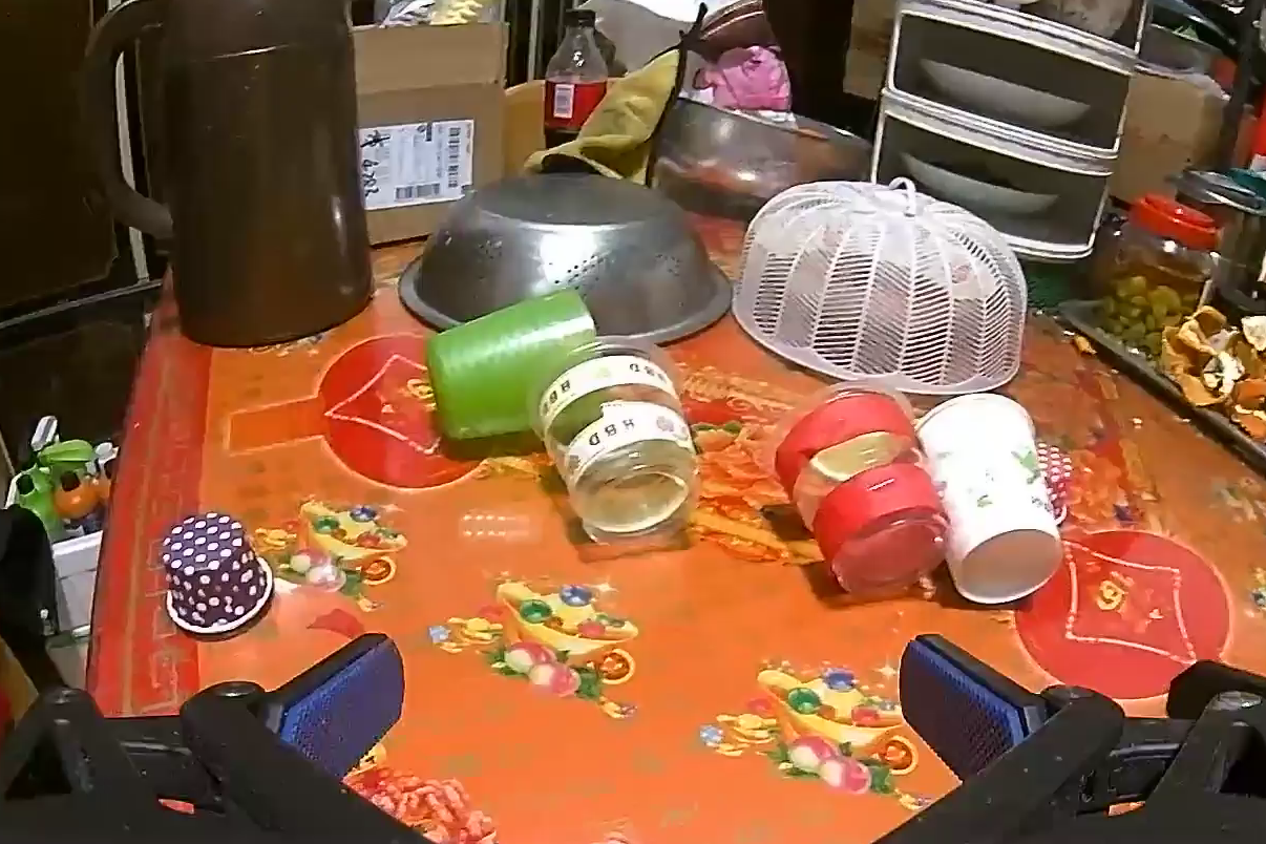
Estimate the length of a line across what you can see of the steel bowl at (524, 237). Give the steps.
Physical size ≈ 21.1 cm
Edges: (427, 244), (713, 263)
Size in pixels = √((713 − 427)² + (263 − 244)²) = 287 px
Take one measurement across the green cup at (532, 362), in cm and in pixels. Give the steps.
Physical size ≈ 8.0 cm
Edges: (435, 397), (590, 342)
Size in pixels = √((590 − 435)² + (397 − 342)²) = 164 px
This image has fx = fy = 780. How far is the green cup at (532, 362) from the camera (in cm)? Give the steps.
Distance from the camera = focal length × physical size / size in pixels = 780 × 8.0 / 164 = 38.0 cm
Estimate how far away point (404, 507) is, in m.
0.359
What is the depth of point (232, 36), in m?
0.376
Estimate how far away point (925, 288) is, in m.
0.457
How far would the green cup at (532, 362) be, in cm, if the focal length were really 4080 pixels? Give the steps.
Distance from the camera = focal length × physical size / size in pixels = 4080 × 8.0 / 164 = 199.0 cm
